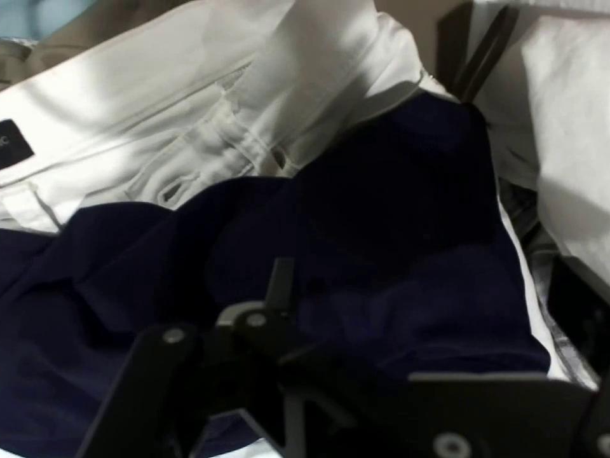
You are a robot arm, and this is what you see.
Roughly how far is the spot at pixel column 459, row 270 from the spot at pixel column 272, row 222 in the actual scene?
approx 87 mm
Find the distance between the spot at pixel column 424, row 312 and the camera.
Roughly 196 mm from the viewpoint.
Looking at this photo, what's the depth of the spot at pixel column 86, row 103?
Estimated at 244 mm.
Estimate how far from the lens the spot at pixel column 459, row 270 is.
About 201 mm from the camera.
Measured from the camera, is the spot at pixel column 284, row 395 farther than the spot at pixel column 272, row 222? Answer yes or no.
No.
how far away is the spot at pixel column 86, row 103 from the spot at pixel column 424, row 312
My estimate is 195 mm.
